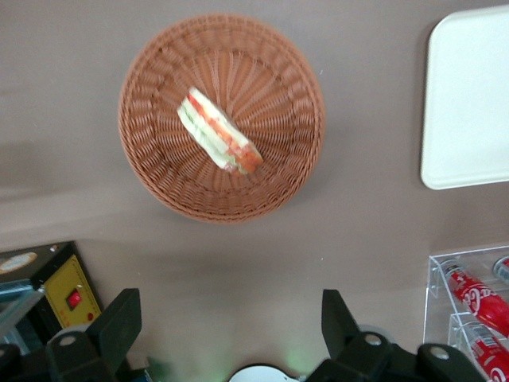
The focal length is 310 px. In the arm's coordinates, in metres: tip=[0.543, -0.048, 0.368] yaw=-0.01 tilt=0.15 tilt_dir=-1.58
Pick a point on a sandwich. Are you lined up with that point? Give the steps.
Sandwich: pixel (219, 132)
Spot straight below the gripper: (246, 167)
Error right in the image ≈ -0.034 m
Error up in the image ≈ 0.054 m
Image right, in the arm's axes = (cos(yaw), sin(yaw)) = (cos(-0.01), sin(-0.01)) = (1.000, -0.010)
Image up, in the arm's axes = (-sin(yaw), cos(yaw)) = (0.010, 1.000)
Move = error right × image right + error up × image up = -0.034 × (1.000, -0.010) + 0.054 × (0.010, 1.000) = (-0.033, 0.054) m
Goal = tip + move = (0.543, -0.048) + (-0.033, 0.054) = (0.510, 0.006) m
Length of the move = √((-0.033)² + 0.054²) = 0.063 m
Lined up (within 0.02 m)? 0.063 ≥ 0.02, so no
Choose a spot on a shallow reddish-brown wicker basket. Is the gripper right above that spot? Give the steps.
Shallow reddish-brown wicker basket: pixel (143, 159)
Spot straight below the gripper: (246, 167)
Error right in the image ≈ -0.155 m
Error up in the image ≈ 0.008 m
Image right, in the arm's axes = (cos(yaw), sin(yaw)) = (cos(-0.01), sin(-0.01)) = (1.000, -0.010)
Image up, in the arm's axes = (-sin(yaw), cos(yaw)) = (0.010, 1.000)
Move = error right × image right + error up × image up = -0.155 × (1.000, -0.010) + 0.008 × (0.010, 1.000) = (-0.155, 0.010) m
Goal = tip + move = (0.543, -0.048) + (-0.155, 0.010) = (0.388, -0.038) m
Length of the move = √((-0.155)² + 0.010²) = 0.155 m
Lined up (within 0.02 m)? 0.155 ≥ 0.02, so no
